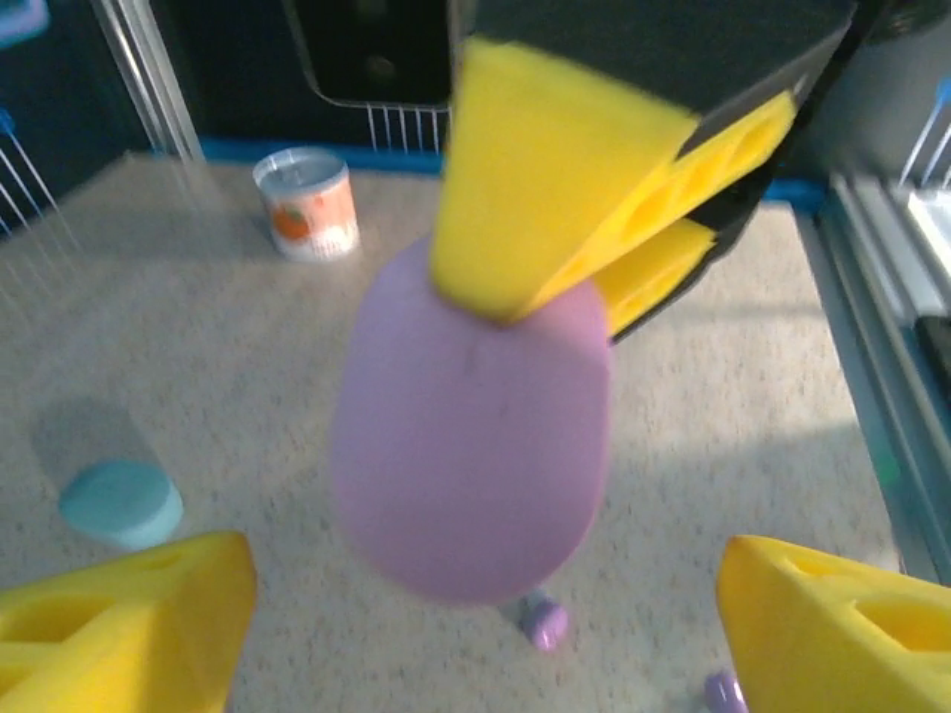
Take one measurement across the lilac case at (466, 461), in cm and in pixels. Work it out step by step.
Real span ≈ 3.8 cm
Opposite edges: (437, 599), (495, 325)
Span in pixels = √((495 - 437)² + (599 - 325)²) = 280 px
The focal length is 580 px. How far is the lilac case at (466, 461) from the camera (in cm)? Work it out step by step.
Distance = focal length · real span / span in pixels = 580 · 3.8 / 280 = 7.9 cm
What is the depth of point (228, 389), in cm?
38.0
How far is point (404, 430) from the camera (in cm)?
8.1
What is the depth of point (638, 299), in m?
0.122
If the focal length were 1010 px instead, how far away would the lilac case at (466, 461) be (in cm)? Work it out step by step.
Distance = focal length · real span / span in pixels = 1010 · 3.8 / 280 = 13.7 cm
